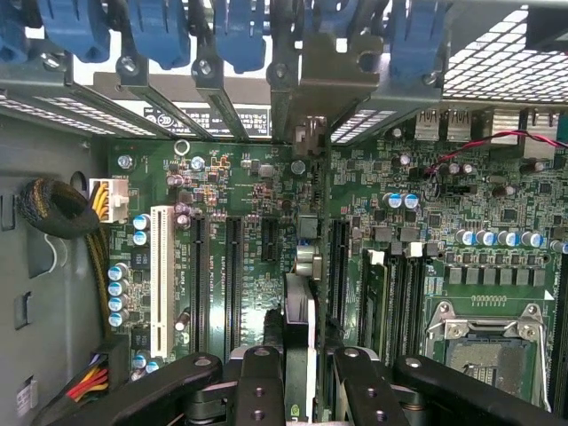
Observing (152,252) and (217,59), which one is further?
(152,252)

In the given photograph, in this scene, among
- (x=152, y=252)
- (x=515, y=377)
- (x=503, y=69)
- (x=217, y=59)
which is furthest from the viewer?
(x=515, y=377)

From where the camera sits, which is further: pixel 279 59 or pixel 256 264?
pixel 256 264

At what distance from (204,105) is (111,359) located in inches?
5.96

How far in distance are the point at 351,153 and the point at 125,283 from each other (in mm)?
153

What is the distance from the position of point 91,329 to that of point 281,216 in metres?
0.127

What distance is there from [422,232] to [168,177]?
151mm

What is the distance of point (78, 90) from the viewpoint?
0.100 m

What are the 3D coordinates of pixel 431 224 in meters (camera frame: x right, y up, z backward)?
(0.089, -0.004, -0.209)

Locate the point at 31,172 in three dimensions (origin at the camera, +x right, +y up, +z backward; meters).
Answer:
(-0.109, 0.019, -0.149)

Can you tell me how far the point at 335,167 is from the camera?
205 mm

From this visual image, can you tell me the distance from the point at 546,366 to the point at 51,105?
29.6 centimetres

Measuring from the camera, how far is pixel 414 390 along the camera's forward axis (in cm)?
9.5

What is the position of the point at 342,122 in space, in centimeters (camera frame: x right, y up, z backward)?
(2.3, 3.6, -13.4)

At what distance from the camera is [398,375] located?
0.099m

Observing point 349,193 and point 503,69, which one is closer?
point 503,69

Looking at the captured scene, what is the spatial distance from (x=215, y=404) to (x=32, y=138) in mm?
135

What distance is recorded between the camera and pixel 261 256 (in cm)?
20.6

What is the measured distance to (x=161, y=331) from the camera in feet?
0.647

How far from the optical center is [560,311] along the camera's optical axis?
21.4 cm

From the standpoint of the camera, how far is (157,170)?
202mm

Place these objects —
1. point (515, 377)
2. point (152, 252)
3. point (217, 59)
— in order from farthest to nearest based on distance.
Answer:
point (515, 377)
point (152, 252)
point (217, 59)

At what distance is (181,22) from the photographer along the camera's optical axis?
0.267ft
